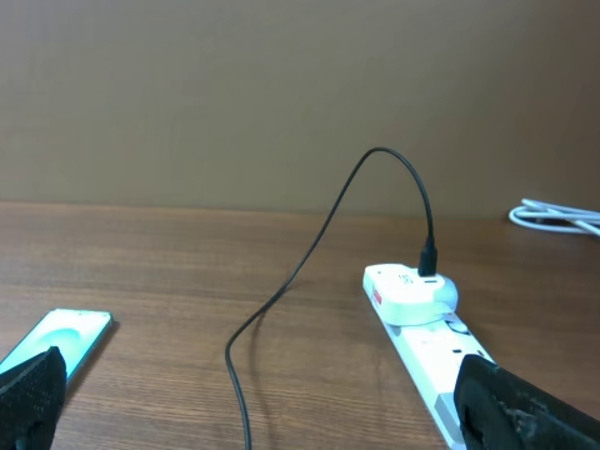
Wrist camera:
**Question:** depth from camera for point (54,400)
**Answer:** 0.086 metres

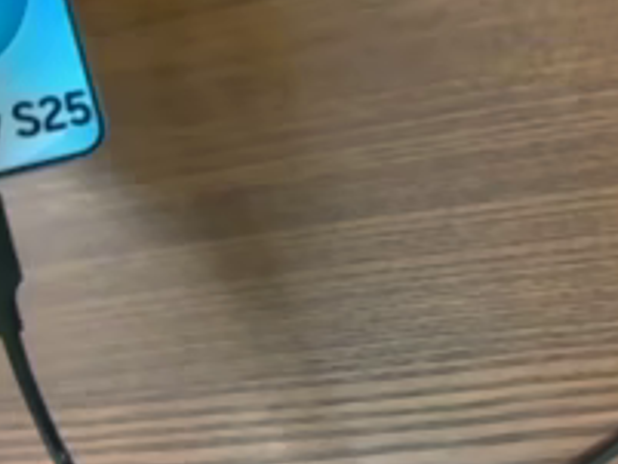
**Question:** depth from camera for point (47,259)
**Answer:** 0.324 metres

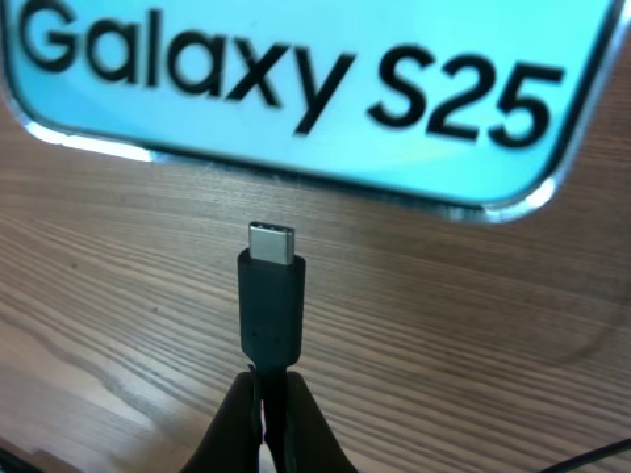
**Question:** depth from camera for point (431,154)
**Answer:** 0.302 metres

